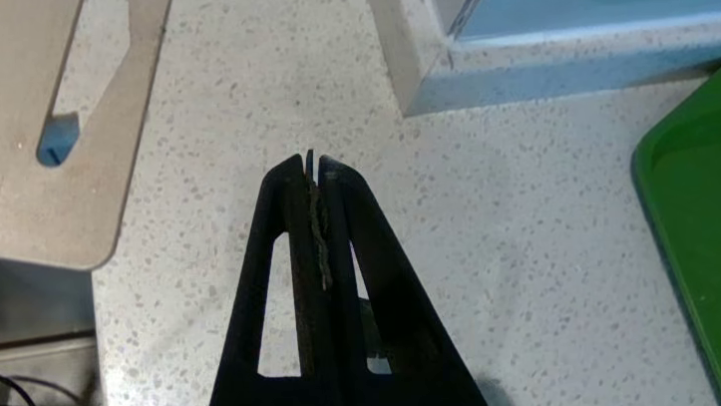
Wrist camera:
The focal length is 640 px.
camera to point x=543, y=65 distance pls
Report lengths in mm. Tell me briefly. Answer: From the viewpoint of this photo, point x=543, y=65 is 314 millimeters away.
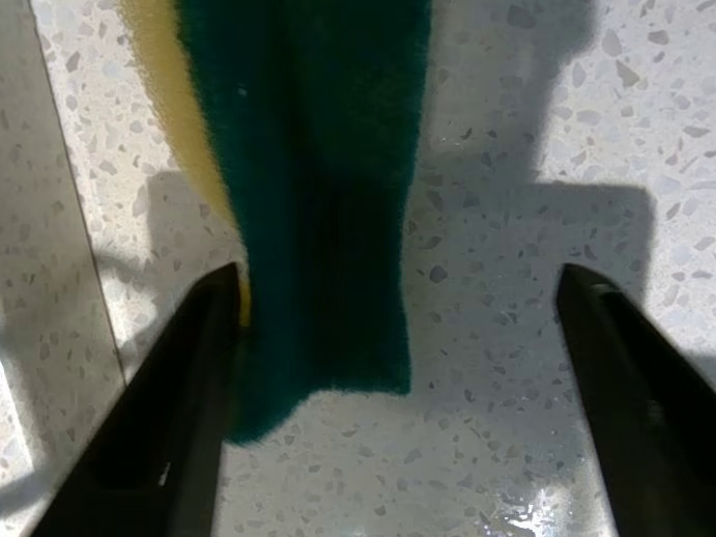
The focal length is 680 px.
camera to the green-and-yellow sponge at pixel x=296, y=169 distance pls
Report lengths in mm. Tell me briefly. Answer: From the viewpoint of this photo, the green-and-yellow sponge at pixel x=296, y=169 is 131 millimeters away.
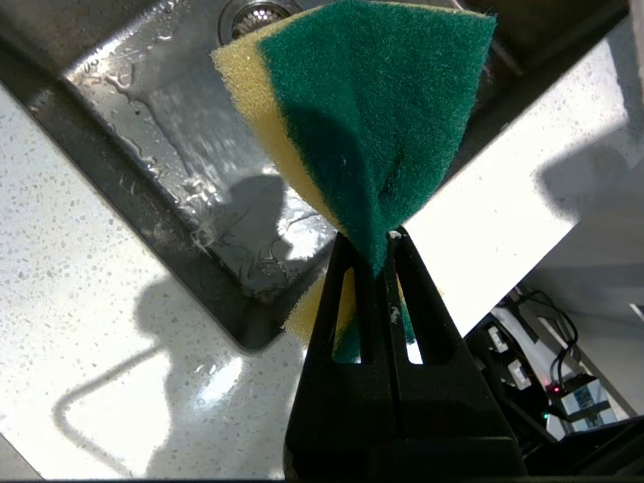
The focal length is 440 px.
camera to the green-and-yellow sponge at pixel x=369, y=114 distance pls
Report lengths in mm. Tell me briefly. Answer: From the viewpoint of this photo, the green-and-yellow sponge at pixel x=369, y=114 is 86 millimeters away.
